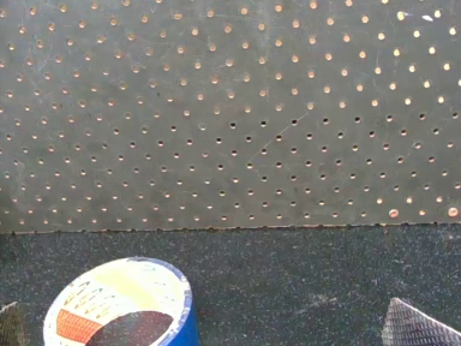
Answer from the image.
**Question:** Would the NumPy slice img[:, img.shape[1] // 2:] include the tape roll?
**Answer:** No.

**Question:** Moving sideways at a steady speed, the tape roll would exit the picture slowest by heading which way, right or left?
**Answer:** Right.

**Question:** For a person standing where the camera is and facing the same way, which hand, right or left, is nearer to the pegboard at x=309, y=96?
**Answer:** Right.

